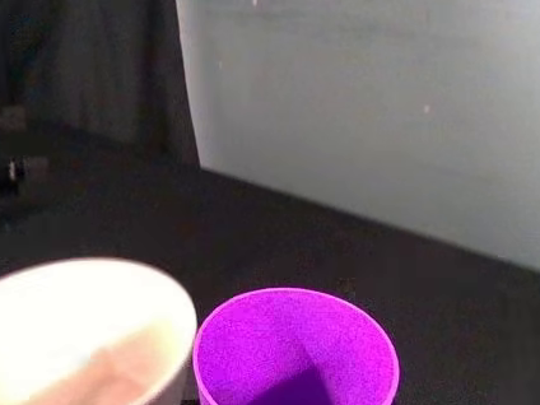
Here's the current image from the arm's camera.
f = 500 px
Between point <322, 368> and point <530, 124>, the lens is nearest to point <322, 368>.
As for point <433, 372> and point <247, 279>, the farther away is point <247, 279>.
The depth at point <139, 373> is 11.7 in.
The image puts point <167, 101> at a depth of 35.4 in.
The camera sees point <251, 218> at a depth of 20.0 in.
Going straight from point <139, 373> to point <433, 372> covers 7.2 in.
